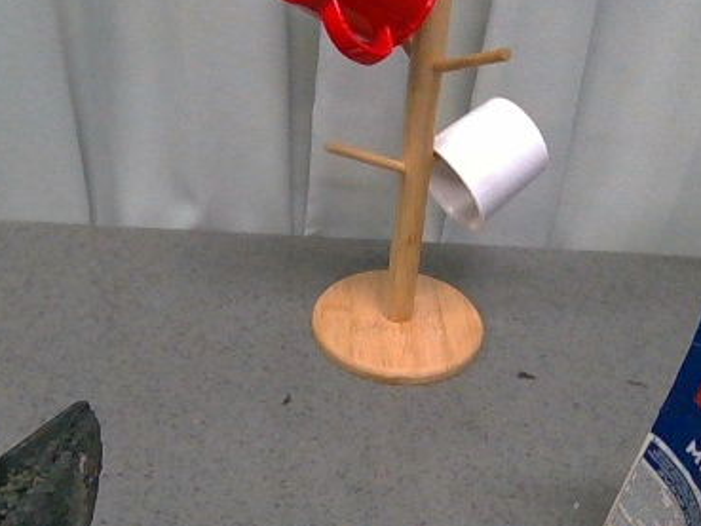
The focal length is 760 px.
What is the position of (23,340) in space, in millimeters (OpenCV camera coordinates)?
(-235, 56, 539)

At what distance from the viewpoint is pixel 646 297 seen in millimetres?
645

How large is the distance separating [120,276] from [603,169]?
1.387ft

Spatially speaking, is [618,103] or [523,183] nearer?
[523,183]

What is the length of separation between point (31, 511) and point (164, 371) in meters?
0.457

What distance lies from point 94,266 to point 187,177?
4.44 inches

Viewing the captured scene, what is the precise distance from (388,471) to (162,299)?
23.8 centimetres

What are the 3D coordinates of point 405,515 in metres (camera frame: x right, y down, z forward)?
(0.032, 0.145, 0.431)

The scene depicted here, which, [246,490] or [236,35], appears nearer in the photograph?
[246,490]

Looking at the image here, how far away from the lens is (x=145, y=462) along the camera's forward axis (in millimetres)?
451

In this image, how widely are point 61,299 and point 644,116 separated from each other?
0.497 m

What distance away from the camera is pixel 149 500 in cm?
42.6

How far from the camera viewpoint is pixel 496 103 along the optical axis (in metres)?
0.519

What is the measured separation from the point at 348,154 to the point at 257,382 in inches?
6.61

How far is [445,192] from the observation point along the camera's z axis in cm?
54.6

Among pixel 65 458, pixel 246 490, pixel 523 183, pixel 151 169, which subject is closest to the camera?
pixel 65 458

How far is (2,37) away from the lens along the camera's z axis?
1.965ft

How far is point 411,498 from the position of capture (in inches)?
17.40

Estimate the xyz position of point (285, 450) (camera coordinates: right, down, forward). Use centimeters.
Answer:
(-4.0, 11.7, 46.7)

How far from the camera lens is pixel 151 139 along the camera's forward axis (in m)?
0.651

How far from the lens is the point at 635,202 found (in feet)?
2.244

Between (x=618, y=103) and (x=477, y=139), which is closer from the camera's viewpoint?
(x=477, y=139)

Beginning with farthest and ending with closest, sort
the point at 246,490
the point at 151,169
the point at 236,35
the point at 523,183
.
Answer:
the point at 151,169 > the point at 236,35 > the point at 523,183 > the point at 246,490
